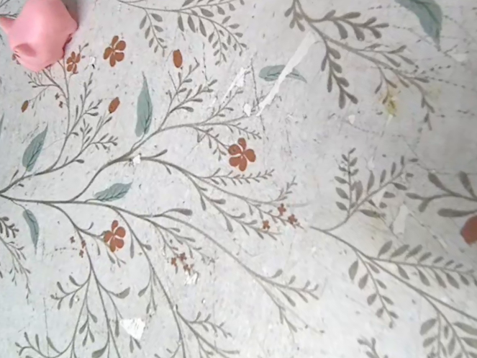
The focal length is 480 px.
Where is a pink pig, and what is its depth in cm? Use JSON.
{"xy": [40, 32], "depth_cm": 27.7}
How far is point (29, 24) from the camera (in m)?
0.28
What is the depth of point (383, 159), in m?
0.19
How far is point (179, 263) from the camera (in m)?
0.23
